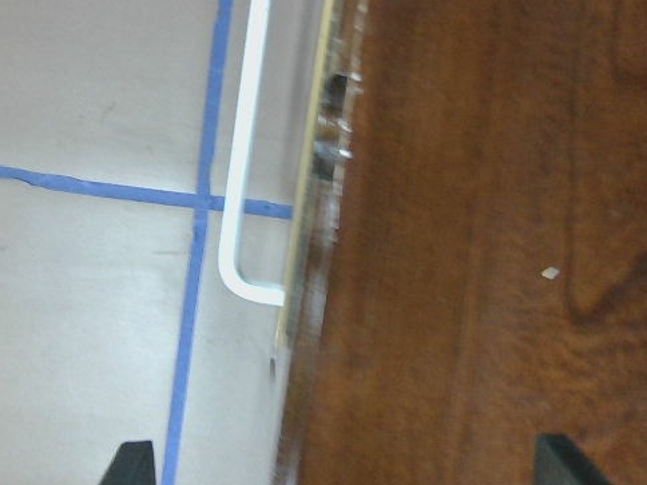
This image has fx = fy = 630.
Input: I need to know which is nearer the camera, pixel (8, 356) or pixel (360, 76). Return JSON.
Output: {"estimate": "pixel (360, 76)"}
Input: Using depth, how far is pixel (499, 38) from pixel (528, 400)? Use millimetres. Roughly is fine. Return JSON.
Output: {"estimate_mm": 141}
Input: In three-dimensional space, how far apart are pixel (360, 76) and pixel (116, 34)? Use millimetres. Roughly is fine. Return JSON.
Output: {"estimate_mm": 250}
